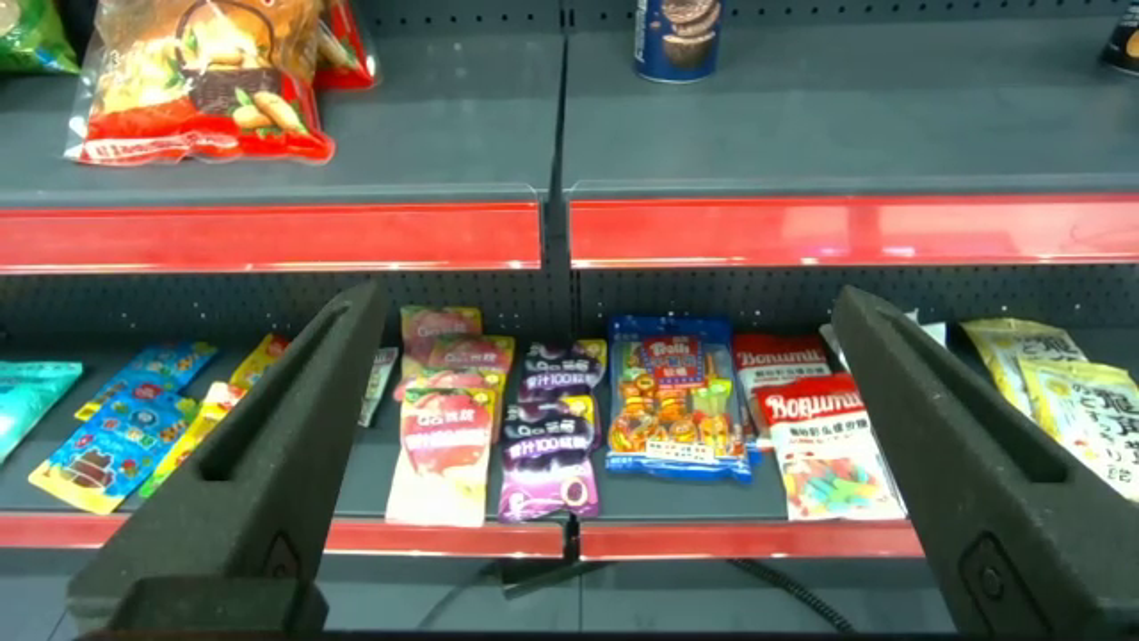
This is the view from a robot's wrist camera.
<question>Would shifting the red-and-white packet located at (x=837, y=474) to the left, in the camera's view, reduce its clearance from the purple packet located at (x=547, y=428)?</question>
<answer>yes</answer>
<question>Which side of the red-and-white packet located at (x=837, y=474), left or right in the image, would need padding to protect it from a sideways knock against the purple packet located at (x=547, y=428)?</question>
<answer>left</answer>
